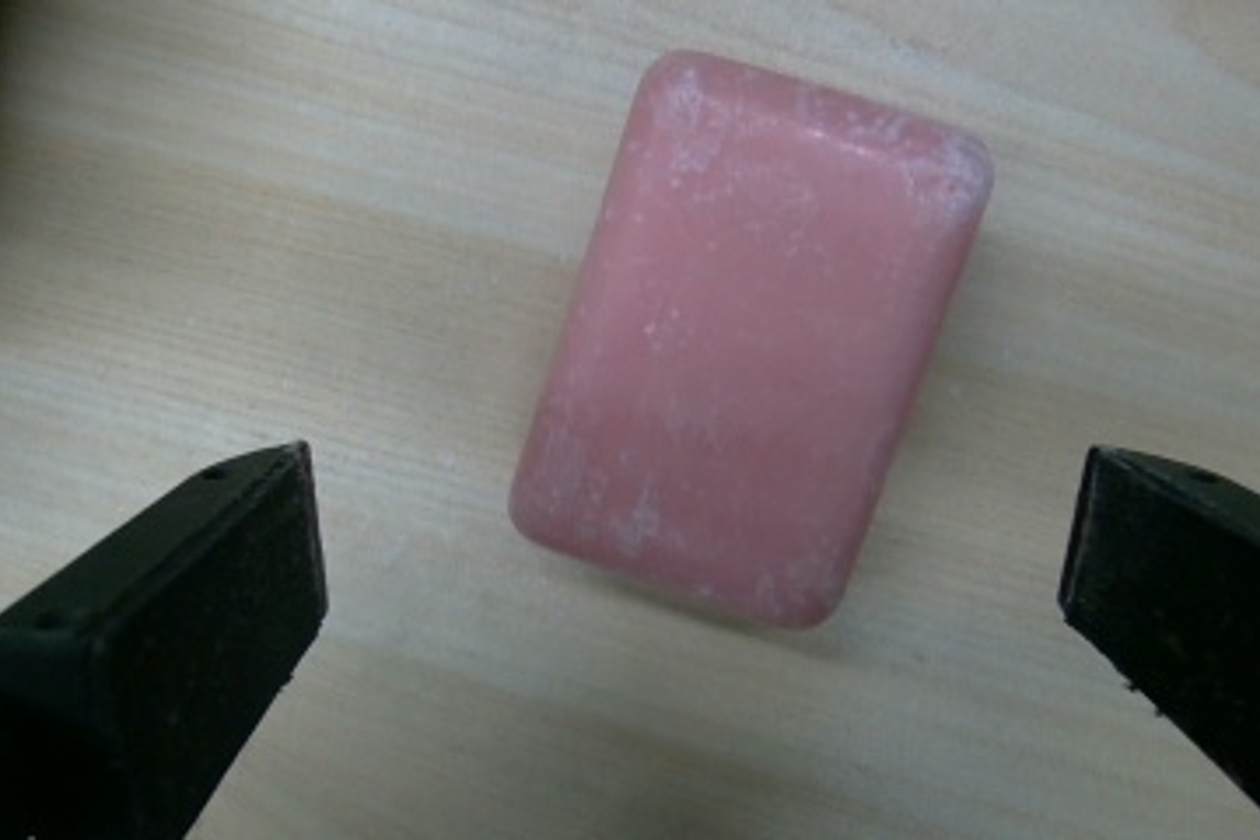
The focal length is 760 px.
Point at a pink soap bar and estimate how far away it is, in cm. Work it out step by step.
Location: (796, 201)
Edge pixels: (665, 586), (830, 92)
Apparent size = sqrt((830 - 665)^2 + (586 - 92)^2) = 521 px
Actual size: about 7.5 cm
Depth = focal length * actual size / apparent size = 760 * 7.5 / 521 = 10.9 cm
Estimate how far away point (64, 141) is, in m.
0.148
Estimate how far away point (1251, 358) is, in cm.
12.9
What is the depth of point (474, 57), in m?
0.139
